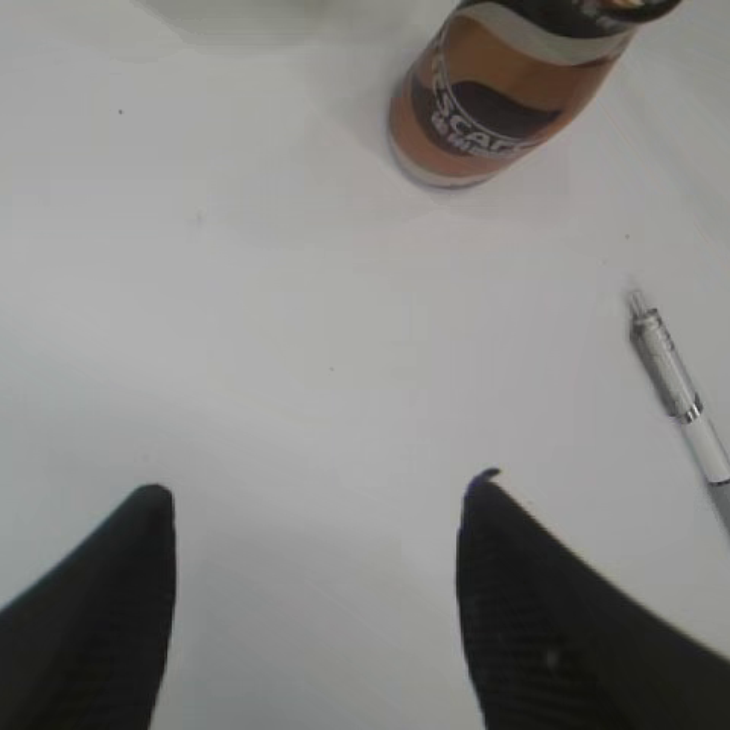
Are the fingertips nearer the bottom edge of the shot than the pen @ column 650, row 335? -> yes
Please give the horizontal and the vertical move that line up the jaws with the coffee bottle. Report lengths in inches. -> right 2.4 inches, up 2.6 inches
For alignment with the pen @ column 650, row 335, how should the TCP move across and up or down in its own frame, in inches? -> right 6.0 inches, down 1.9 inches
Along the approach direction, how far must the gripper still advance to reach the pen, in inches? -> about 8.6 inches
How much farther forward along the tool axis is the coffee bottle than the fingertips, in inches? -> about 6.1 inches
